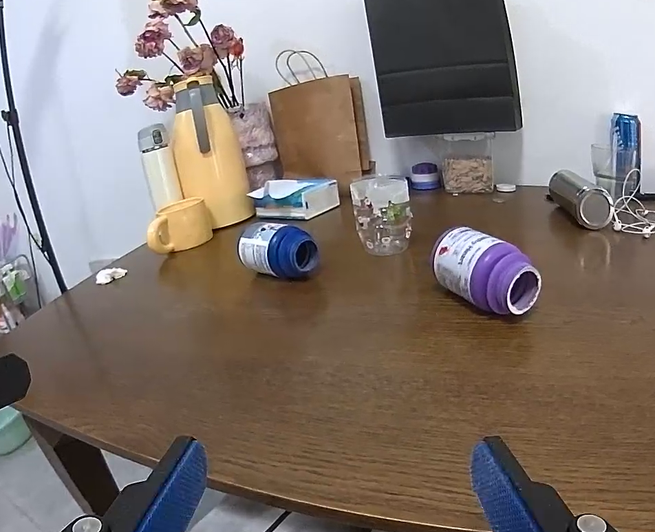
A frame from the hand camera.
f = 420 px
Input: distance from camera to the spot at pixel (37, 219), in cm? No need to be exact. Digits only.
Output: 97
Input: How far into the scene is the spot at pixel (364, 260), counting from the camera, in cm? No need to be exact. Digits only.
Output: 52
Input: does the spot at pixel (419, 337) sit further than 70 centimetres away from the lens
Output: no
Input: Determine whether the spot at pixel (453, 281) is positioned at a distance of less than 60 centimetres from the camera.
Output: yes
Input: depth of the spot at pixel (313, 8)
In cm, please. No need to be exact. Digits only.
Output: 82
